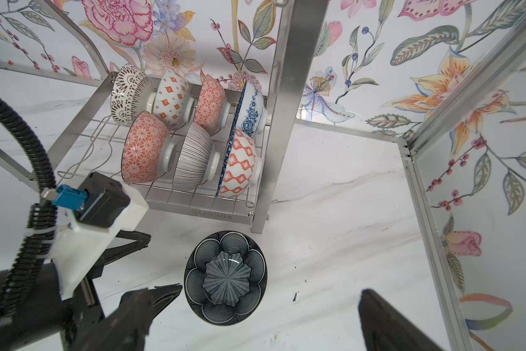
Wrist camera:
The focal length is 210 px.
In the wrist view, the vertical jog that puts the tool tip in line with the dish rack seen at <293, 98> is 6.6 centimeters up.
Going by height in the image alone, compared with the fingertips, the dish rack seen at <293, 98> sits higher.
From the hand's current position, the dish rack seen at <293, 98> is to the right.
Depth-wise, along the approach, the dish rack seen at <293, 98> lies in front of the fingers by 11.3 centimeters.
